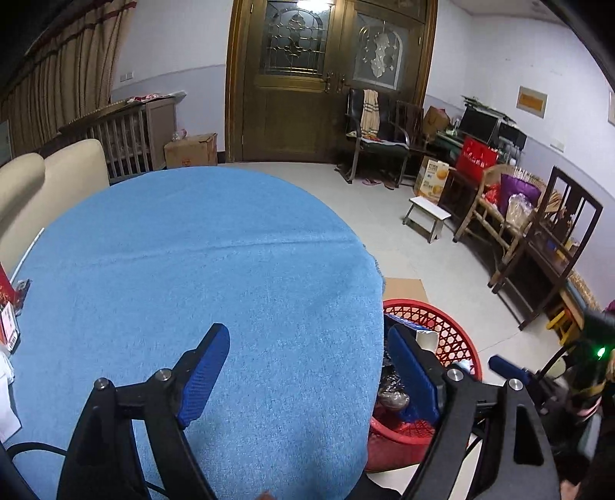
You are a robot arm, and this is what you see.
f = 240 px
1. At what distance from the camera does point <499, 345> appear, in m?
Around 0.923 m.
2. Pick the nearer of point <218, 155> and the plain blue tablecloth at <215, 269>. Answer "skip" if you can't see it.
The plain blue tablecloth at <215, 269>.
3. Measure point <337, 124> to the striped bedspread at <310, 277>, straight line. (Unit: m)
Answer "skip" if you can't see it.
skip
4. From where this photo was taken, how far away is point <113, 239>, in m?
Around 0.336 m.
